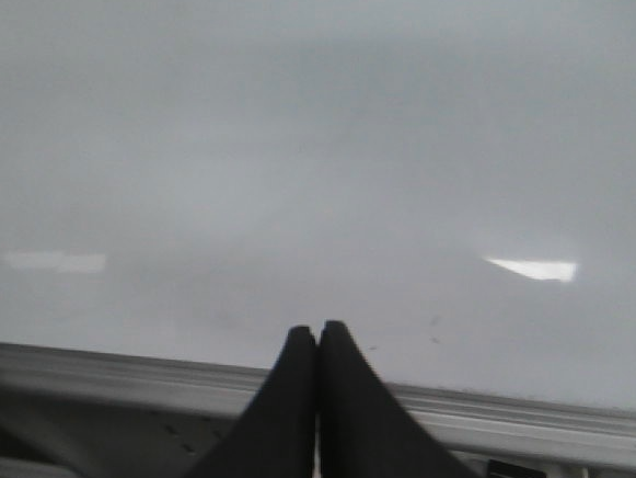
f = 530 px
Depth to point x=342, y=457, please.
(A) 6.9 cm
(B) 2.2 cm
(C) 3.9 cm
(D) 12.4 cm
(A) 6.9 cm
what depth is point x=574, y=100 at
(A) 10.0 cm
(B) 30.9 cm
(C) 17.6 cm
(C) 17.6 cm
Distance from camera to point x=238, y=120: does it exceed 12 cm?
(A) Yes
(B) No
(A) Yes
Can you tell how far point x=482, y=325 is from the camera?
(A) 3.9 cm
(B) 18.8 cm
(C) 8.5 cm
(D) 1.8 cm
(B) 18.8 cm
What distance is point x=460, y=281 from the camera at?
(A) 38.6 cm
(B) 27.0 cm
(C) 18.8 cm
(C) 18.8 cm
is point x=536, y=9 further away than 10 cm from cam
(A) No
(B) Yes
(B) Yes
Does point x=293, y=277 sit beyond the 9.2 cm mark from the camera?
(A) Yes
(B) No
(A) Yes
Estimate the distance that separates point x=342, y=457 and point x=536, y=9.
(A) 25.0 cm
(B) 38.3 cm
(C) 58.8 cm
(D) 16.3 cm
(D) 16.3 cm
